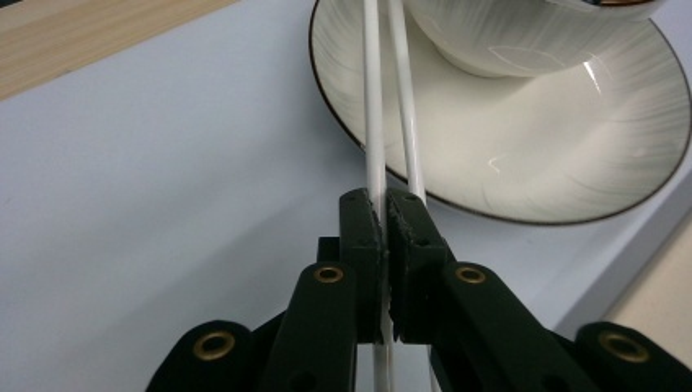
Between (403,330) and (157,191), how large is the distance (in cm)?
13.1

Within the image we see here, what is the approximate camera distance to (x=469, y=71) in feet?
0.615

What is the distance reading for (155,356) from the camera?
134 mm

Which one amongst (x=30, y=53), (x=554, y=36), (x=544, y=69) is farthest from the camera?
(x=30, y=53)

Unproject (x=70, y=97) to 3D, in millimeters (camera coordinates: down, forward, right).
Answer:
(-49, 174, -137)

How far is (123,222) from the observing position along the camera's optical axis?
15.3 centimetres

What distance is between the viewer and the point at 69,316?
13.7 centimetres

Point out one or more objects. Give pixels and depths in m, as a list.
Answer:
- saucer (524, 155): 0.177 m
- bowl (524, 33): 0.132 m

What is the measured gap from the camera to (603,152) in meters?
0.172

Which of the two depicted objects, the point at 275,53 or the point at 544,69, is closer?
the point at 544,69

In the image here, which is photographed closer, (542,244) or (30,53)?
(542,244)

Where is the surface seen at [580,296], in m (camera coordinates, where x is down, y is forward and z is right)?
(0.044, 0.156, 0.104)

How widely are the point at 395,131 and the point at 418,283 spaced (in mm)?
108

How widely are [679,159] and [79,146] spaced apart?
26.9cm

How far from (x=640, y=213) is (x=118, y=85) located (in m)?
0.270

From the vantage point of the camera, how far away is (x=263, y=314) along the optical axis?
0.143 metres

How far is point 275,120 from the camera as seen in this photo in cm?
17.9

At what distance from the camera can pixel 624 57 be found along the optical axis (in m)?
0.189
